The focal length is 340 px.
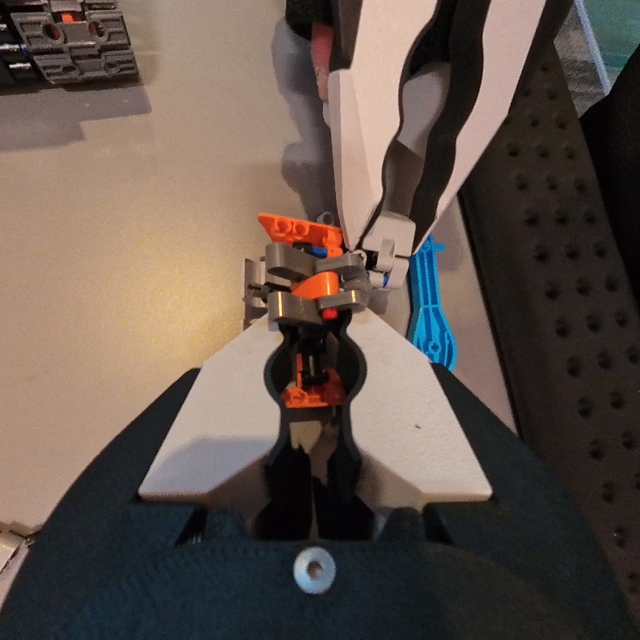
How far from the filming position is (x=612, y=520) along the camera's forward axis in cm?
17.0

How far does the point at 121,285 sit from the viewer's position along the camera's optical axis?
6.13 inches

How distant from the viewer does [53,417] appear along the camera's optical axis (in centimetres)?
13.8

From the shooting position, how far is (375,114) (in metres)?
0.119

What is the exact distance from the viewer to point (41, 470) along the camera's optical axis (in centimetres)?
13.3

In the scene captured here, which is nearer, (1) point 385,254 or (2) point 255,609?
(2) point 255,609

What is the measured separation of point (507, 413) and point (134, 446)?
0.191 metres

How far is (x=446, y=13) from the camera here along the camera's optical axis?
138 millimetres

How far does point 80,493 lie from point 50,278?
0.405 feet

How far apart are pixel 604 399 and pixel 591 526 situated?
6.5 cm

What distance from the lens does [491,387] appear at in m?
0.193

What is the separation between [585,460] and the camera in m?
0.174

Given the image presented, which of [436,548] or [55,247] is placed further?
[55,247]

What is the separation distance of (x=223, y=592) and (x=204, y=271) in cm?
14.2

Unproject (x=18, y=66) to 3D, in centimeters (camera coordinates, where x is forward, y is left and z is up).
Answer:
(14.7, 12.6, 10.6)

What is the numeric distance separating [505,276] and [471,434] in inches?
5.85

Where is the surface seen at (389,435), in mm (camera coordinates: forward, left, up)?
(73, -15, -25)

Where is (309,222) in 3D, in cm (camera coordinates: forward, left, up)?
(15.2, 0.4, 4.2)

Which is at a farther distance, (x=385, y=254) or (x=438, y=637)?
(x=385, y=254)

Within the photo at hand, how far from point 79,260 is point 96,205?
0.091ft

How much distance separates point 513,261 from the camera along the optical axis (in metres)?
0.193
